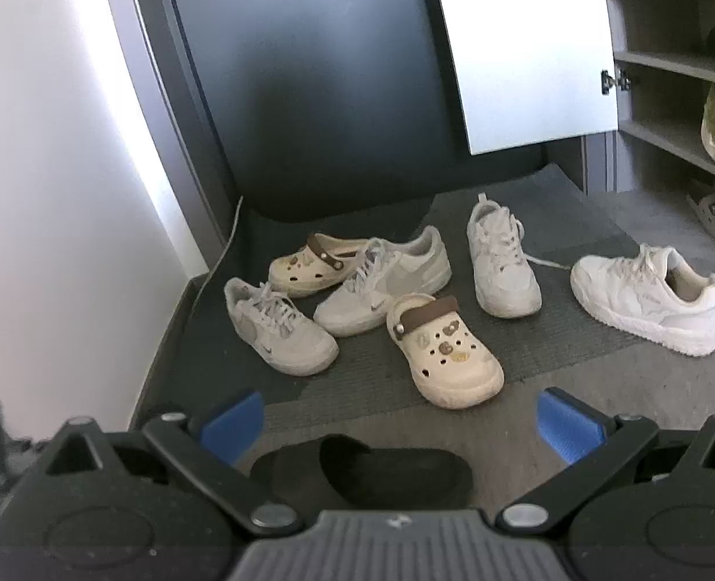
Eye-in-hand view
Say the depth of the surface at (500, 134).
roughly 863 mm

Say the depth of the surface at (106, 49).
roughly 706 mm

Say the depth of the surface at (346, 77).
roughly 964 mm

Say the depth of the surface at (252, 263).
roughly 1040 mm

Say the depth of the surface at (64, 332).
roughly 544 mm

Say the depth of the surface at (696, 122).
roughly 736 mm

